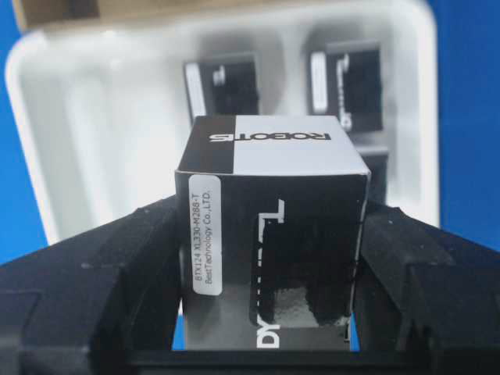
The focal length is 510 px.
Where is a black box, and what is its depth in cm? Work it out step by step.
Position in the image: (273, 187)
Endpoints: (180, 232), (360, 232)
Size in pixels = 360 − 180 = 180 px
Real size ≈ 4.4 cm
Distance from the camera = focal length × real size ÷ size in pixels = 510 × 4.4 ÷ 180 = 12.5 cm
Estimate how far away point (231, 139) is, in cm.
14.6
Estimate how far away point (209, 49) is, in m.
0.37
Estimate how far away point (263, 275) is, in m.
0.13
